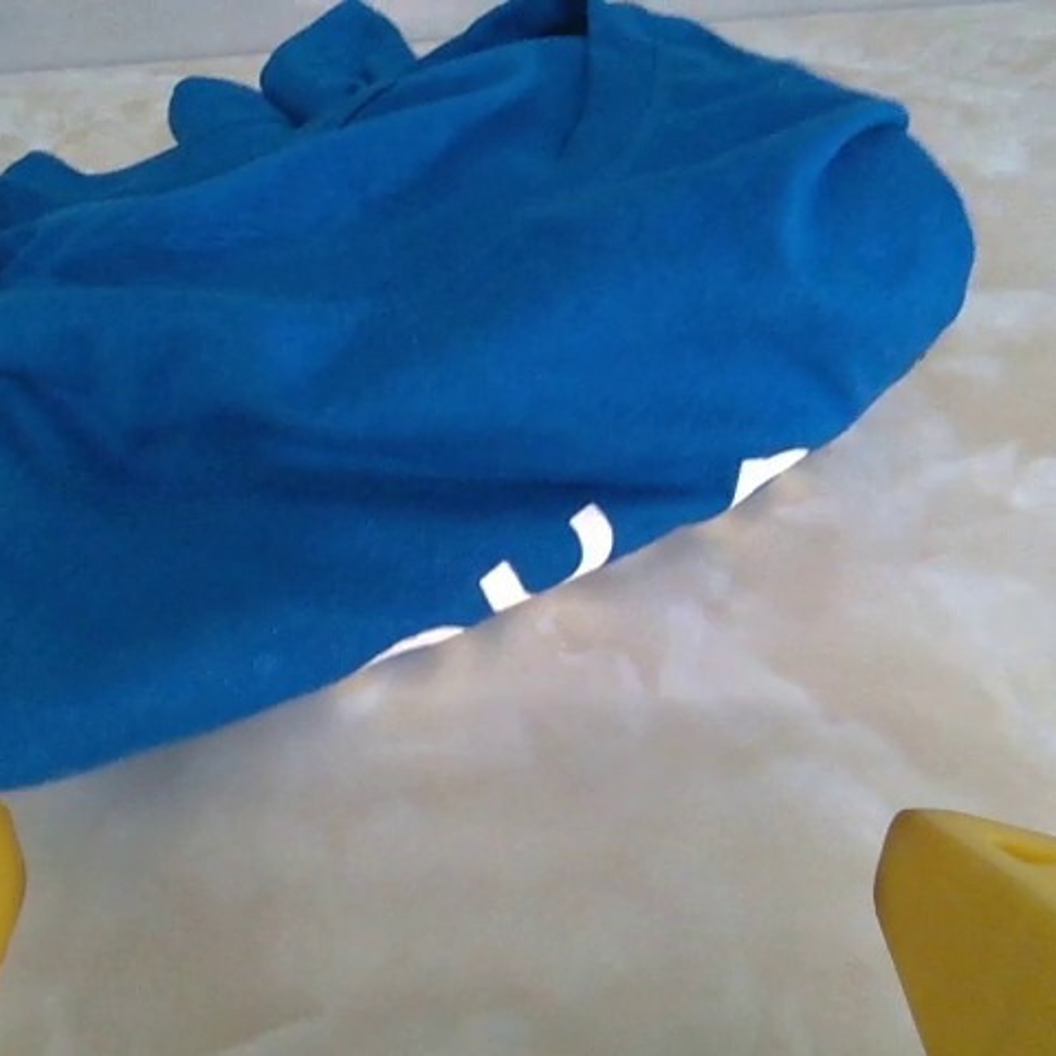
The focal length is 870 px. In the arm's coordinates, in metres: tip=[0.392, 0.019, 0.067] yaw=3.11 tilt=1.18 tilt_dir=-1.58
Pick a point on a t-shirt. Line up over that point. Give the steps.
T-shirt: pixel (342, 353)
Where the gripper would land: (465, 987)
Error right in the image ≈ -0.020 m
Error up in the image ≈ 0.092 m
Image right, in the arm's axes = (cos(yaw), sin(yaw)) = (cos(3.11), sin(3.11)) = (-1.000, 0.032)
Image up, in the arm's axes = (-sin(yaw), cos(yaw)) = (-0.032, -1.000)
Move = error right × image right + error up × image up = -0.020 × (-1.000, 0.032) + 0.092 × (-0.032, -1.000) = (0.017, -0.093) m
Target = tip + move = (0.392, 0.019) + (0.017, -0.093) = (0.409, -0.074) m
Length of the move = √(0.017² + (-0.093)²) = 0.095 m
Lined up to begin with (within 0.02 m)? 0.095 ≥ 0.02, so no
